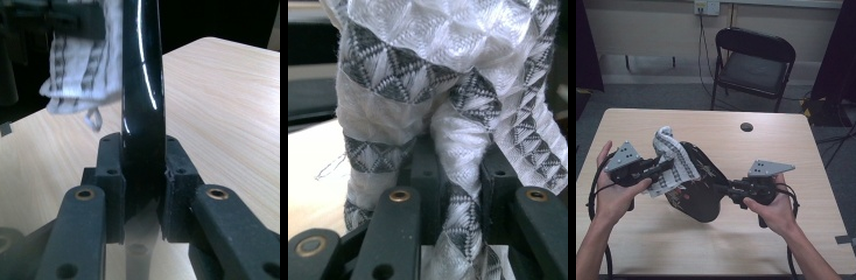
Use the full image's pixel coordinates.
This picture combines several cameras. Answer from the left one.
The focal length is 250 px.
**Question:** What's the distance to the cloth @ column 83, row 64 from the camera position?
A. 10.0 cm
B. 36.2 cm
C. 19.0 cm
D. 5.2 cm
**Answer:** C

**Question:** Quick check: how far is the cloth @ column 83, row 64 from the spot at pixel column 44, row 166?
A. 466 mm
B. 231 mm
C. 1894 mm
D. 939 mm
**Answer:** B

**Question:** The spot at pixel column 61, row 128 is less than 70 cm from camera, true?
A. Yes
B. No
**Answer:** A

